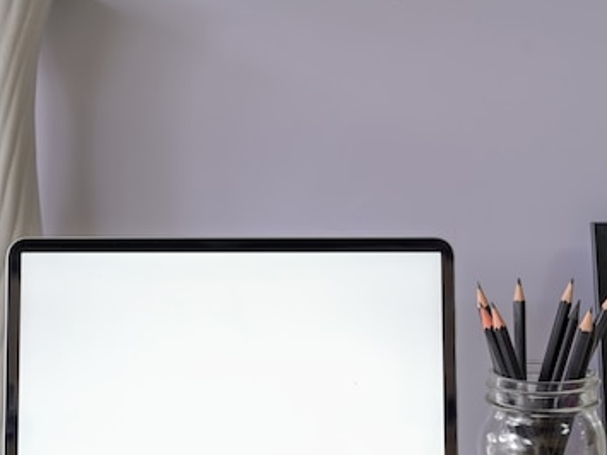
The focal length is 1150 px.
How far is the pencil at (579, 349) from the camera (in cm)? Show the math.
Edge pixels: (589, 309), (572, 380)
Actual size across the line of sight ≈ 4.8 cm
Apparent size = √((589 - 572)² + (380 - 309)²) = 73 px
Distance from the camera = focal length · actual size / apparent size = 1150 · 4.8 / 73 = 75.6 cm
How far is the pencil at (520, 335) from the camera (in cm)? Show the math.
Edge pixels: (520, 279), (520, 377)
Actual size across the line of sight ≈ 6.7 cm
Apparent size = 377 - 279 = 98 px
Distance from the camera = focal length · actual size / apparent size = 1150 · 6.7 / 98 = 78.6 cm
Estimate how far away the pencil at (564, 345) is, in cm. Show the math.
Edge pixels: (579, 300), (554, 380)
Actual size across the line of sight ≈ 5.7 cm
Apparent size = √((579 - 554)² + (380 - 300)²) = 84 px
Distance from the camera = focal length · actual size / apparent size = 1150 · 5.7 / 84 = 78.0 cm
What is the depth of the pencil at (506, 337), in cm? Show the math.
Edge pixels: (491, 304), (524, 380)
Actual size across the line of sight ≈ 5.6 cm
Apparent size = √((524 - 491)² + (380 - 304)²) = 83 px
Distance from the camera = focal length · actual size / apparent size = 1150 · 5.6 / 83 = 77.6 cm
